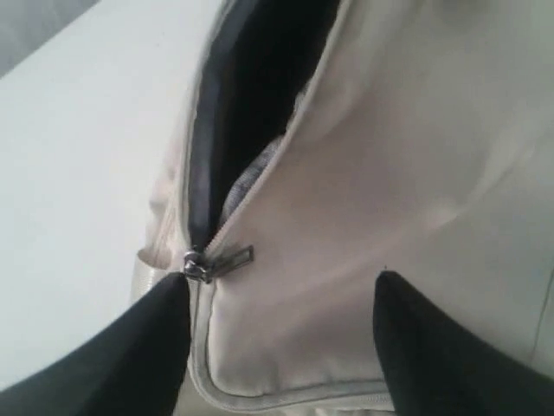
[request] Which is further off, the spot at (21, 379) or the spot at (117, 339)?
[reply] spot at (21, 379)
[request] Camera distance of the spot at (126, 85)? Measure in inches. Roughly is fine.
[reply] 17
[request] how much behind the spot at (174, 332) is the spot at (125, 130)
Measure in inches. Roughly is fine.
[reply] 13
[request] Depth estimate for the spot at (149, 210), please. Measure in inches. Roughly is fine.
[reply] 17
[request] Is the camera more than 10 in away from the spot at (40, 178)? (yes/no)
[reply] yes
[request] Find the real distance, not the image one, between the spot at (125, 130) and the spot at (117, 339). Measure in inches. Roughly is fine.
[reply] 15
